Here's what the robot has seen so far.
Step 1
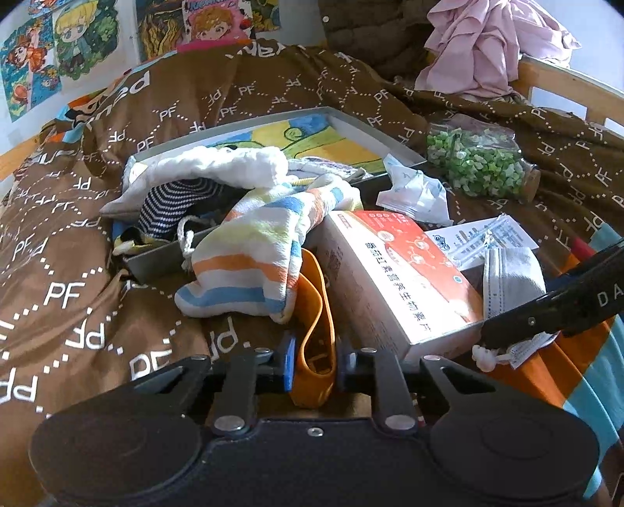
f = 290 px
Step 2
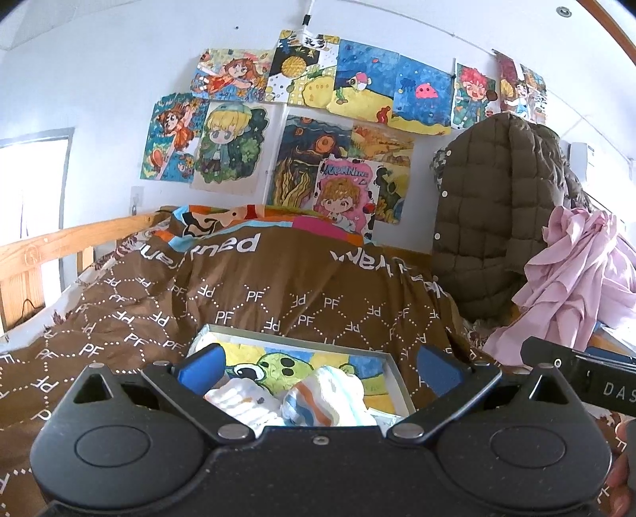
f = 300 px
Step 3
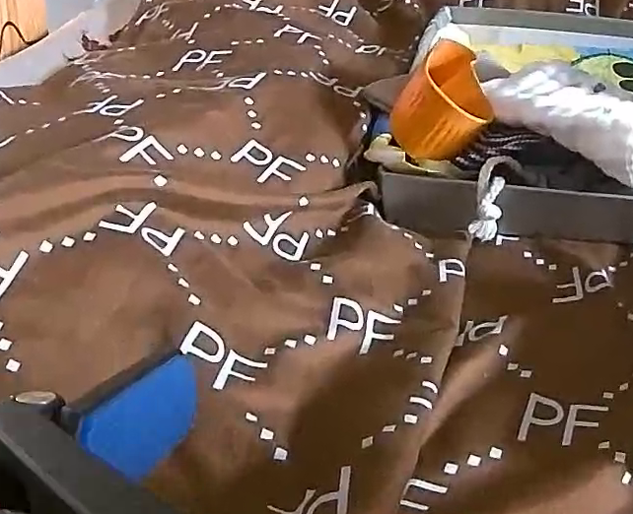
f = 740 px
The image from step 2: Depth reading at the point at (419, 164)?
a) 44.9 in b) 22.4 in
a)
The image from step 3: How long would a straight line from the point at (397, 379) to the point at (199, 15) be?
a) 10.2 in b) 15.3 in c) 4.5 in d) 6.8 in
b)
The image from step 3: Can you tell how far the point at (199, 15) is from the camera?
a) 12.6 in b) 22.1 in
b)
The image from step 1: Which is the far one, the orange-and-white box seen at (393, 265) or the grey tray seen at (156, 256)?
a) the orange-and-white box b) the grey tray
b)
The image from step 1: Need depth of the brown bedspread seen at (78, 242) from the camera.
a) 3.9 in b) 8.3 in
b)
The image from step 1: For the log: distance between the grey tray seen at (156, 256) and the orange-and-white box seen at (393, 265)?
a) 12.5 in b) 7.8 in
b)
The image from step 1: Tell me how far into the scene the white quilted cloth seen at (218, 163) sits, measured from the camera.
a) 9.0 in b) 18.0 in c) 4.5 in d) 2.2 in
a)
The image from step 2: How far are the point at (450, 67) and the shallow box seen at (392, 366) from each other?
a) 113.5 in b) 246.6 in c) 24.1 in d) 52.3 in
d)
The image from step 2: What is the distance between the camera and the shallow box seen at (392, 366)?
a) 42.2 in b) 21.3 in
b)
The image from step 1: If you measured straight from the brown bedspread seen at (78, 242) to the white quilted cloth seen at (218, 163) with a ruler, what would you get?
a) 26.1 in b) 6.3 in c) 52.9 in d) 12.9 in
b)
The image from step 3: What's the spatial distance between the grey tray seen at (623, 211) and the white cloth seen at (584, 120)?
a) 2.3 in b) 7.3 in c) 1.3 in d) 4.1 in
a)
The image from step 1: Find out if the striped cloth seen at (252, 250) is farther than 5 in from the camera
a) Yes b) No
a)
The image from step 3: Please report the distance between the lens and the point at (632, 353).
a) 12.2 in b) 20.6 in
a)
